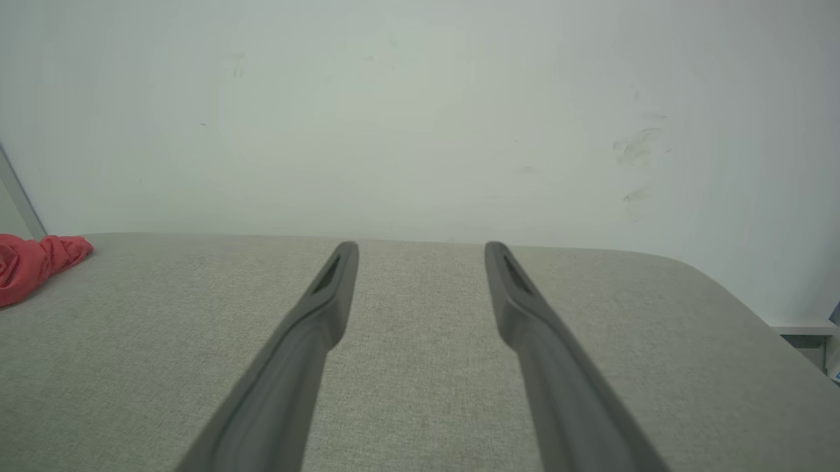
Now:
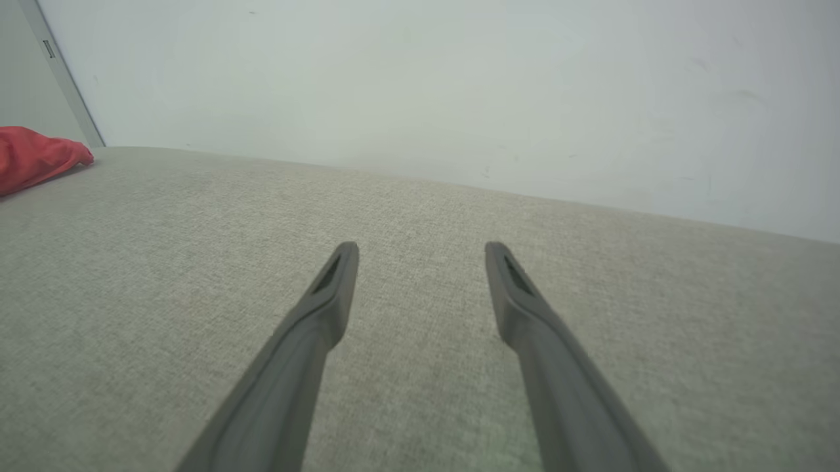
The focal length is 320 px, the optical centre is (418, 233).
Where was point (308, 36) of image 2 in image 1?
[251, 142]
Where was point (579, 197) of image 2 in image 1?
[452, 235]
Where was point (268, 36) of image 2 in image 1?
[218, 142]
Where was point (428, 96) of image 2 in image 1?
[344, 179]
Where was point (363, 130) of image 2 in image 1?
[299, 203]
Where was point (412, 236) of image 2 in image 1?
hidden
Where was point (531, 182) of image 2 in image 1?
[421, 229]
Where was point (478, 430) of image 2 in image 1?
[369, 335]
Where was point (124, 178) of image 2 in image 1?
[134, 262]
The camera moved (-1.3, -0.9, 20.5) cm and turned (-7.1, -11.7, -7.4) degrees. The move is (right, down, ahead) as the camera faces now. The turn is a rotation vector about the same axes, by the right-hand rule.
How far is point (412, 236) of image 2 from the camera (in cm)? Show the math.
In image 1: hidden, so can't triangulate
Depth ~ 20.3 cm
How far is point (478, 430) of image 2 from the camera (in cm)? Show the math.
In image 1: (369, 335)
Lens distortion: small
Corrected for the turn = (369, 335) rotated by (7.1, 11.7, 7.4) degrees = (425, 289)
Parallax in y = 289 - 430 = -141 px
Pixels from centre = 289 - 233 = 56 px
Depth = (focal length * move down - pixels from centre * move ahead) / parallax = (320 * (-0.9) - 56 * 20.5) / (-141) = (-288 - 1148) / (-141) = -1436 / (-141) = 10.2 cm
